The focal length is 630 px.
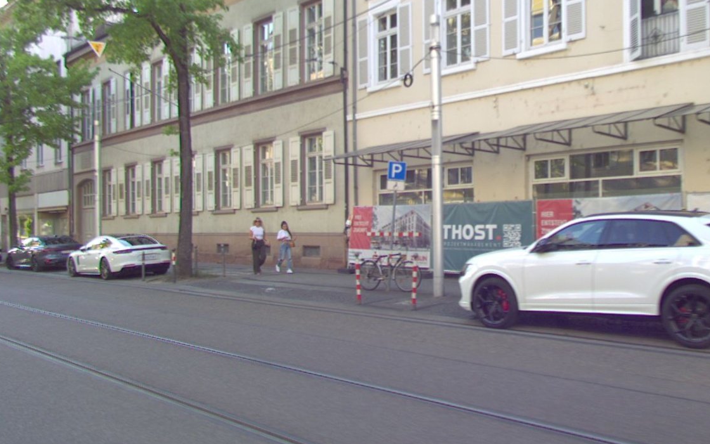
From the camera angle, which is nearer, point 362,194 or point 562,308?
point 562,308

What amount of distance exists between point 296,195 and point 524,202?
9928mm

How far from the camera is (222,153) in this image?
2670cm

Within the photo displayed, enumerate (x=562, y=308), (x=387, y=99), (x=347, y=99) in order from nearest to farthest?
(x=562, y=308), (x=387, y=99), (x=347, y=99)

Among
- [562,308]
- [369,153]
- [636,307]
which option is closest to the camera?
[636,307]

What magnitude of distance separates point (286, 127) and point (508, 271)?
595 inches

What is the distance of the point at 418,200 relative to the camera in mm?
20963

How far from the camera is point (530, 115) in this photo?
1537 cm

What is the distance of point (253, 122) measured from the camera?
81.0ft

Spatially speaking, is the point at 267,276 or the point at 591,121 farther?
the point at 267,276

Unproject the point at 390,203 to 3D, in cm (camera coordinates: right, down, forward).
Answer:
(116, -57, 2046)

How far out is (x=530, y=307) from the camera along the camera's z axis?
9.10 metres

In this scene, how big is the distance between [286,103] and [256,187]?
3500mm

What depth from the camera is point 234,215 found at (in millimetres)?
25679

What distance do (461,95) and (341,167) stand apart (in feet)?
17.6

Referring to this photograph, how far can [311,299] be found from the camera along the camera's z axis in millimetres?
14387

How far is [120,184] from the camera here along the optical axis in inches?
1317

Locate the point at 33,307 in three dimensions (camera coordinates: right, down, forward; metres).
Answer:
(-6.50, 1.71, 13.82)

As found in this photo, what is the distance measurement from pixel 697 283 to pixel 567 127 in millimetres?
7766

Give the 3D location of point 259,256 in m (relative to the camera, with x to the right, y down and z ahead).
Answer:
(-2.97, 1.06, 20.50)

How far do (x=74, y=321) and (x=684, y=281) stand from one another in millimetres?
9895

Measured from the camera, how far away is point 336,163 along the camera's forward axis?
20895mm

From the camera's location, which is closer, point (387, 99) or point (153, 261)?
point (387, 99)
